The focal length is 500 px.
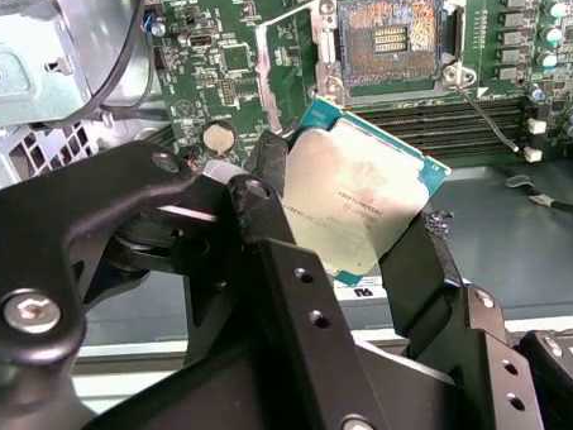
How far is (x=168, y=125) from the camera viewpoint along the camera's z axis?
1.146 ft

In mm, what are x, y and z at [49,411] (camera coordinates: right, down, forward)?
(-29, 24, 62)

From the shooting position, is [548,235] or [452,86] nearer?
[548,235]

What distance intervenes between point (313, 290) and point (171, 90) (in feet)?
0.87

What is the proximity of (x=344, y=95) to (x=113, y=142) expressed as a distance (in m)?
0.17

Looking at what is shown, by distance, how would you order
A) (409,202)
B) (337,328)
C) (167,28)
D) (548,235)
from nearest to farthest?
(337,328) → (409,202) → (548,235) → (167,28)

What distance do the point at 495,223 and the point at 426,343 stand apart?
198mm

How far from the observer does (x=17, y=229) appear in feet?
0.24

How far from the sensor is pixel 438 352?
0.357 feet

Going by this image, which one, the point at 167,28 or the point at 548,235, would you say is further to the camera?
the point at 167,28

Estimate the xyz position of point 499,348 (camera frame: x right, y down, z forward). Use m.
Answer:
(0.042, 0.026, 0.096)

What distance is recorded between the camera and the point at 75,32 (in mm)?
317

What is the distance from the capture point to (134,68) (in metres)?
0.33

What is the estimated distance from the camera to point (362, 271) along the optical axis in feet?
0.53

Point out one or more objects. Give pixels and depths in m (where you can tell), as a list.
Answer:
- cpu cover (264, 66): 0.302 m
- thin wire lever (495, 127)

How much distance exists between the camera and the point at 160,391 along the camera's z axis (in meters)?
0.06

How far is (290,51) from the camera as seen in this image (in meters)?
0.30

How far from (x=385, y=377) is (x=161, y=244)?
2.09 inches
